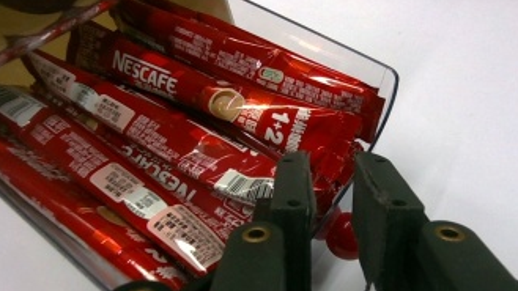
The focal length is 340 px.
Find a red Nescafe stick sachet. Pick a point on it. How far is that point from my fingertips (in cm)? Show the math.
Where the fingertips would meet: pixel (333, 178), depth ≈ 11.4 cm
Red Nescafe stick sachet: pixel (33, 178), depth ≈ 9.4 cm
Ahead = object depth - fingertip depth = 9.4 - 11.4 = -2.0 cm
Right of the fingertips ≈ -8.4 cm
Down from the fingertips ≈ -0.1 cm
Total distance = sqrt(ahead^2 + right^2 + down^2) = sqrt((-2.0)^2 + (-8.4)^2 + (-0.1)^2) = 8.6 cm
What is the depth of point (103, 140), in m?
0.112
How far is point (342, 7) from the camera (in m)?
0.306
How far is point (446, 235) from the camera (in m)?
0.069
